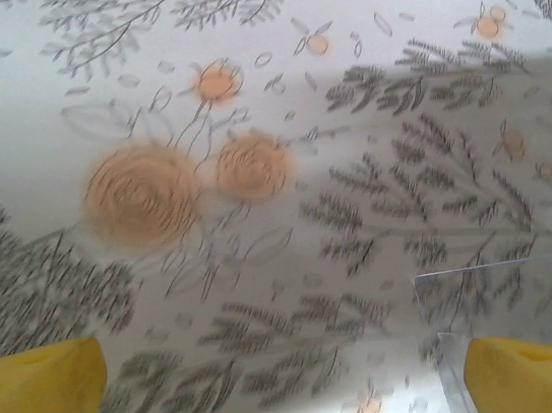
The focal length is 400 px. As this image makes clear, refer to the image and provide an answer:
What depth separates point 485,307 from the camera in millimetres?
154

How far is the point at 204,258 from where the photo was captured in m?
0.144

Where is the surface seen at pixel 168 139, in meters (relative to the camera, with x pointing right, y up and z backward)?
(-0.041, 0.026, -0.153)

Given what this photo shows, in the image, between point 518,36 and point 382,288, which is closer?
point 382,288

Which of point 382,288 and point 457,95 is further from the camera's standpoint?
point 457,95

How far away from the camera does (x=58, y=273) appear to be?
0.136 meters

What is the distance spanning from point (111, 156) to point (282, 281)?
78mm

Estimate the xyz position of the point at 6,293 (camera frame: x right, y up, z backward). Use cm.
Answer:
(-8.9, -2.9, -13.3)

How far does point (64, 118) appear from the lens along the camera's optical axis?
0.149 m

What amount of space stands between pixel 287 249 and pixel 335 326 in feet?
0.110

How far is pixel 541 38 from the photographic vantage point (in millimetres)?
193

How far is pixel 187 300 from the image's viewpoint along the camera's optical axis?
0.140 metres

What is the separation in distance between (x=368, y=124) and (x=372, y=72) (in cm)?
2.6

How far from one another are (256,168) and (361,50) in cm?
7.5

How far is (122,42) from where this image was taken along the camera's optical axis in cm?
16.0

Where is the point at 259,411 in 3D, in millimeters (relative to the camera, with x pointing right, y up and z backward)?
(-5, -70, -134)

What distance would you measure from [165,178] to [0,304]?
6.7 cm

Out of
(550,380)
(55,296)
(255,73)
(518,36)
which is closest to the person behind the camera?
(550,380)

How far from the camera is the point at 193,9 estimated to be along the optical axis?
0.553 feet

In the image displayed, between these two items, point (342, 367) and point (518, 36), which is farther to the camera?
point (518, 36)

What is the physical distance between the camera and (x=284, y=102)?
16.4 centimetres

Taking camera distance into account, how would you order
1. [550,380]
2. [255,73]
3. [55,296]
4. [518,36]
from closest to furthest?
1. [550,380]
2. [55,296]
3. [255,73]
4. [518,36]

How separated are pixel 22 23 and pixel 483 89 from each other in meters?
0.197
